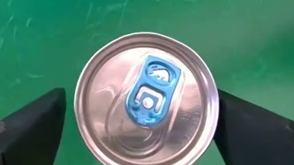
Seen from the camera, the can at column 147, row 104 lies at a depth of 9.3 centimeters.
